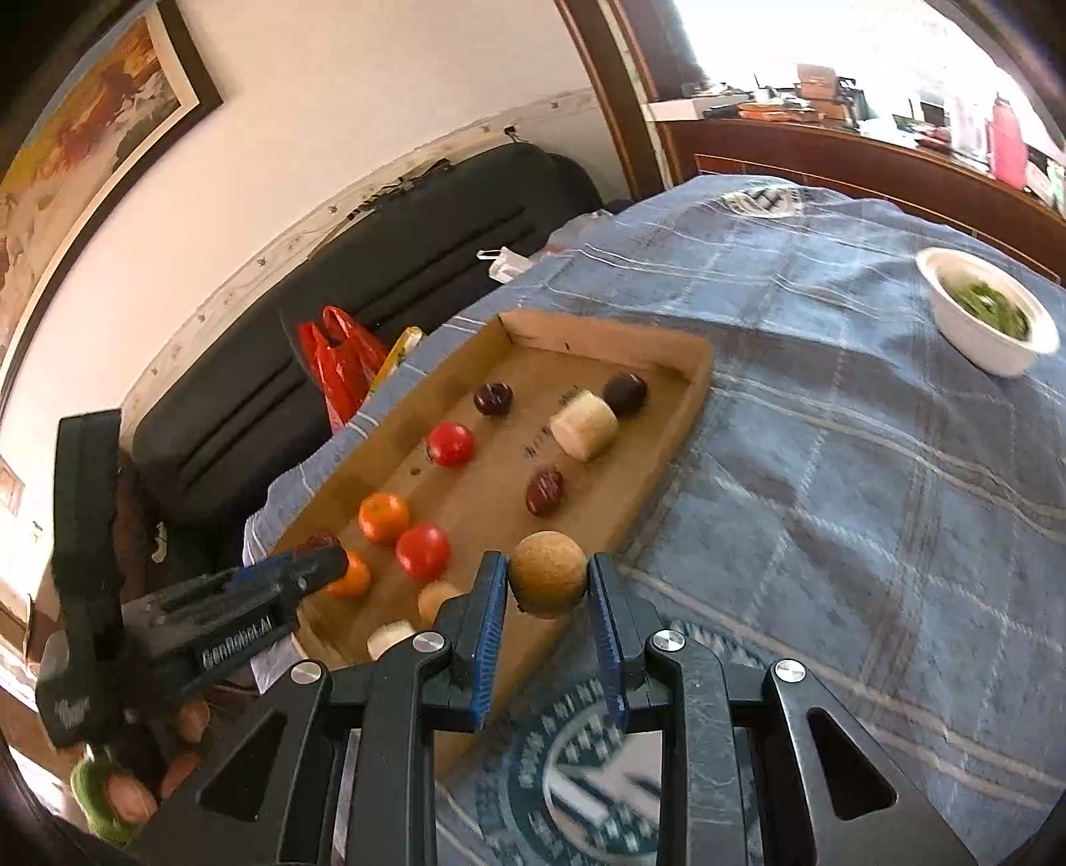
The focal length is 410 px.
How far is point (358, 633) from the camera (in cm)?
22.9
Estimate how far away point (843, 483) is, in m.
0.19
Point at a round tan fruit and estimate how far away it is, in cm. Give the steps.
Pixel: (547, 572)
Edge pixels: (547, 531), (547, 619)
Size in pixels = 619 - 531 = 88 px
Actual size ≈ 2.6 cm
Distance = focal length × actual size / size in pixels = 410 × 2.6 / 88 = 12.1 cm
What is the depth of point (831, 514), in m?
0.18
